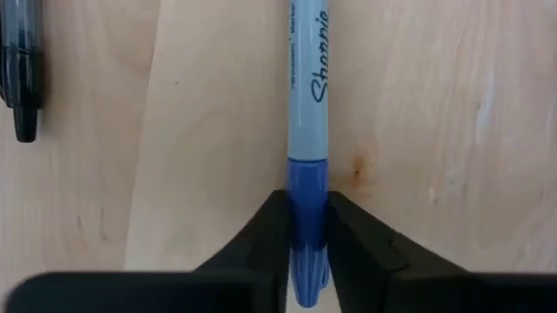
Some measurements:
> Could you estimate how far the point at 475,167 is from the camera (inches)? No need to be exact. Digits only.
4
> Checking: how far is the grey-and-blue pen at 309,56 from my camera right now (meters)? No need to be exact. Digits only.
0.09
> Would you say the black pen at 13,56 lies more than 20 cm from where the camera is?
no
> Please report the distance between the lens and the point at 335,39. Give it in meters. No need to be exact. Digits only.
0.09
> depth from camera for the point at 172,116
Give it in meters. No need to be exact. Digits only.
0.10
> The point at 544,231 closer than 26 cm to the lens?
yes
